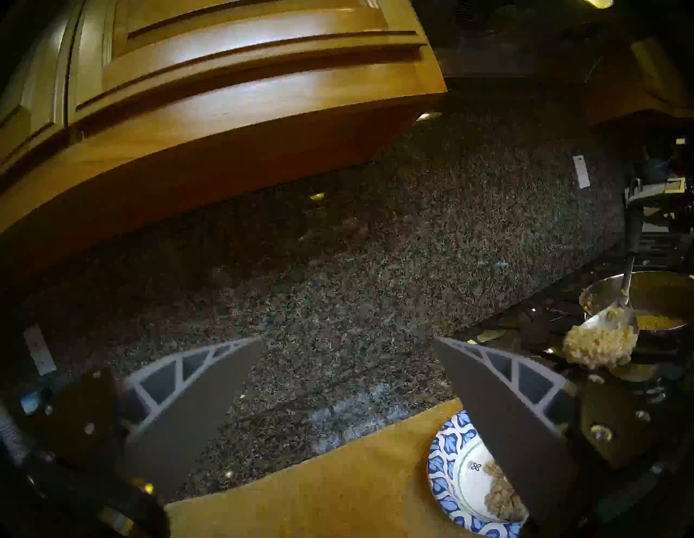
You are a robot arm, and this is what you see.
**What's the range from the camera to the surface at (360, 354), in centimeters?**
59.8 cm

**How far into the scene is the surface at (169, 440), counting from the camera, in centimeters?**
6.5 cm

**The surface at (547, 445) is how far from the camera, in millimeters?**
51 mm

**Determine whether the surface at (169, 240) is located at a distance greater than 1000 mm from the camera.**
no

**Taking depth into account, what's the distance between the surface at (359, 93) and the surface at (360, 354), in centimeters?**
50.6 cm

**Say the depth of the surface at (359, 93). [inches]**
11.0 in

